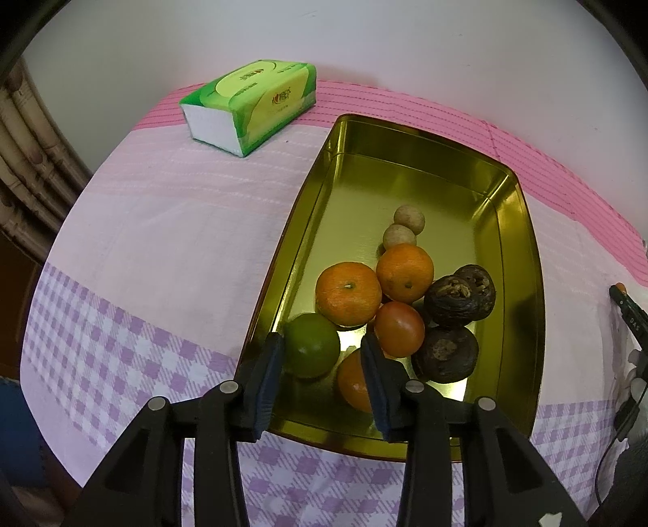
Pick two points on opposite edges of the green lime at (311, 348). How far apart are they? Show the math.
Physical size ≈ 3.8 cm
Endpoints: (310, 312), (313, 379)
Size in the image = √((313 − 310)² + (379 − 312)²) = 67 px
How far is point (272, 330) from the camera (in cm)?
15.3
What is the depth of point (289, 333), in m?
0.131
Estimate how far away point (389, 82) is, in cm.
29.0
